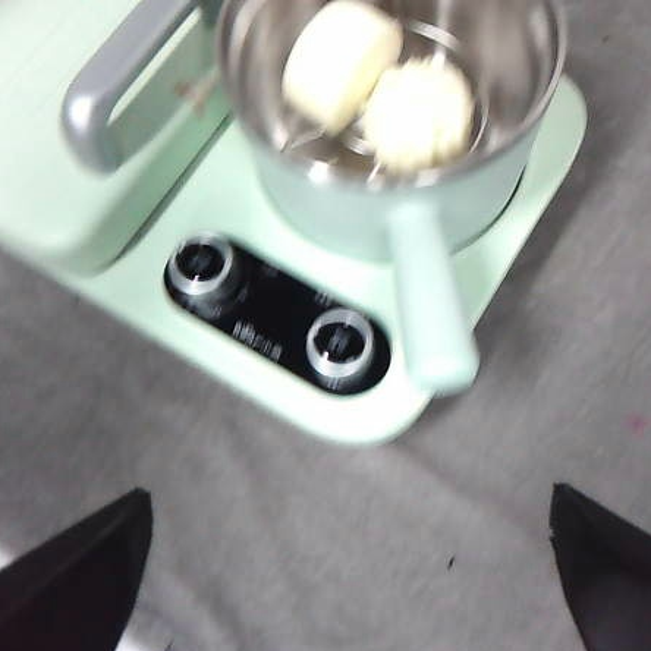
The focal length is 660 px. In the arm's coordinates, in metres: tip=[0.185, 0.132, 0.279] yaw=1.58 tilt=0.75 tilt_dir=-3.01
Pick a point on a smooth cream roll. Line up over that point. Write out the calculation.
Smooth cream roll: pixel (339, 62)
Going straight down, the gripper lands at: (398, 574)
Error right in the picture ≈ -0.020 m
Error up in the picture ≈ 0.220 m
Picture right, in the arm's axes = (cos(yaw), sin(yaw)) = (cos(1.58), sin(1.58)) = (-0.009, 1.000)
Picture up, in the arm's axes = (-sin(yaw), cos(yaw)) = (-1.000, -0.009)
Move = error right * picture right + error up * picture up = -0.020 * (-0.009, 1.000) + 0.220 * (-1.000, -0.009) = (-0.220, -0.022) m
Target = tip + move = (0.185, 0.132) + (-0.220, -0.022) = (-0.035, 0.110) m
Distance to move = sqrt((-0.220)^2 + (-0.022)^2) = 0.221 m
Lined up before the move (within 0.02 m)? 0.221 >= 0.02, so no
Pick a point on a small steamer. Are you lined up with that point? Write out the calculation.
Small steamer: pixel (368, 206)
Going straight down, the gripper lands at: (398, 574)
Error right in the picture ≈ -0.007 m
Error up in the picture ≈ 0.148 m
Picture right, in the arm's axes = (cos(yaw), sin(yaw)) = (cos(1.58), sin(1.58)) = (-0.009, 1.000)
Picture up, in the arm's axes = (-sin(yaw), cos(yaw)) = (-1.000, -0.009)
Move = error right * picture right + error up * picture up = -0.007 * (-0.009, 1.000) + 0.148 * (-1.000, -0.009) = (-0.148, -0.008) m
Target = tip + move = (0.185, 0.132) + (-0.148, -0.008) = (0.037, 0.124) m
Distance to move = sqrt((-0.148)^2 + (-0.008)^2) = 0.148 m
Lined up (within 0.02 m)? 0.148 >= 0.02, so no
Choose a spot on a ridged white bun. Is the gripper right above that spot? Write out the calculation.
Ridged white bun: pixel (420, 116)
Going straight down, the gripper lands at: (398, 574)
Error right in the picture ≈ 0.017 m
Error up in the picture ≈ 0.196 m
Picture right, in the arm's axes = (cos(yaw), sin(yaw)) = (cos(1.58), sin(1.58)) = (-0.009, 1.000)
Picture up, in the arm's axes = (-sin(yaw), cos(yaw)) = (-1.000, -0.009)
Move = error right * picture right + error up * picture up = 0.017 * (-0.009, 1.000) + 0.196 * (-1.000, -0.009) = (-0.196, 0.015) m
Target = tip + move = (0.185, 0.132) + (-0.196, 0.015) = (-0.011, 0.147) m
Distance to move = sqrt((-0.196)^2 + 0.015^2) = 0.197 m
Lined up (within 0.02 m)? 0.197 >= 0.02, so no
